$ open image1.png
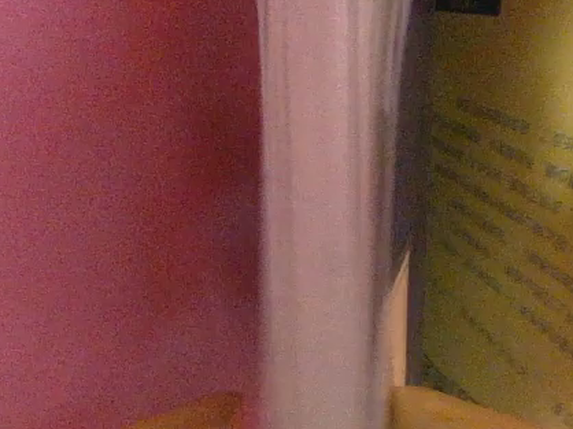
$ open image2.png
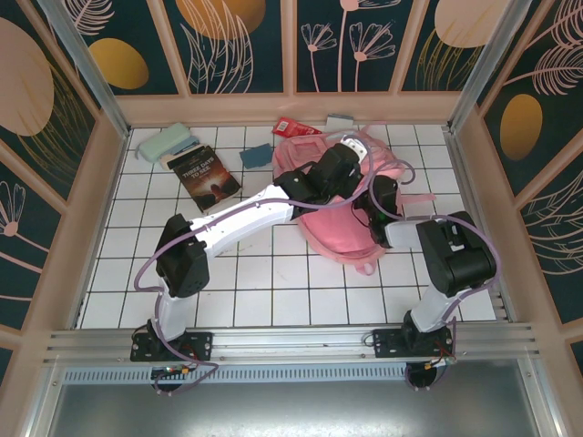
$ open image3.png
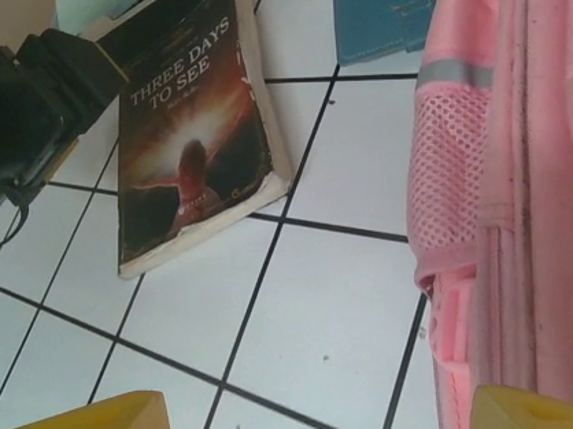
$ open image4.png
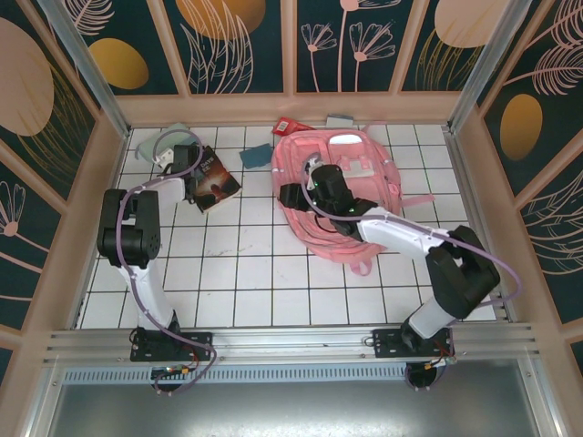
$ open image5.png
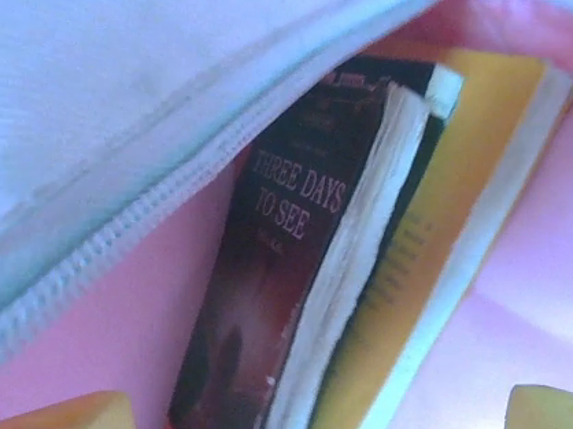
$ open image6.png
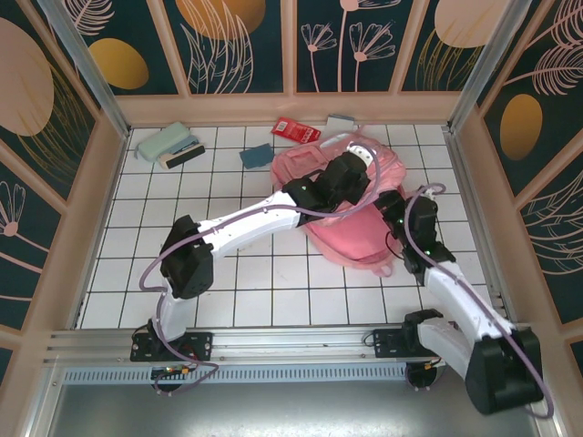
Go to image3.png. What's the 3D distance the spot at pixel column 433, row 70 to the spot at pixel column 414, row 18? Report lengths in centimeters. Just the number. 10.7
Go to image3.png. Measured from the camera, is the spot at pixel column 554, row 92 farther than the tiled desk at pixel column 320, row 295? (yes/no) no
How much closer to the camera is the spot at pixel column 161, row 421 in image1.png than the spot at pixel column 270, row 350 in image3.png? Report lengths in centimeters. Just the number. 21.5
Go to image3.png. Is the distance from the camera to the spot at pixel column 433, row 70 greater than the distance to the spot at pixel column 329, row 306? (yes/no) no
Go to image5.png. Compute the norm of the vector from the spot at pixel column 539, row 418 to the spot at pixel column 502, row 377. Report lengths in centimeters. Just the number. 16.6
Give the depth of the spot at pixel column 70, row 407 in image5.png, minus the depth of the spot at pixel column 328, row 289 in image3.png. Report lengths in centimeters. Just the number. -20.5
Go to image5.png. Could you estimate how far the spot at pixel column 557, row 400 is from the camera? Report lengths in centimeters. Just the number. 7.9
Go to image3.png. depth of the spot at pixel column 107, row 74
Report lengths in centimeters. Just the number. 34.5
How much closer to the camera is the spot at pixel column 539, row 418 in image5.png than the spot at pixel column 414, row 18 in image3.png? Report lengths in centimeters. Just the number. 23.3
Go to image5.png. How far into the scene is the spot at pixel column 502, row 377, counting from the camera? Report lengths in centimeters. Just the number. 22.9
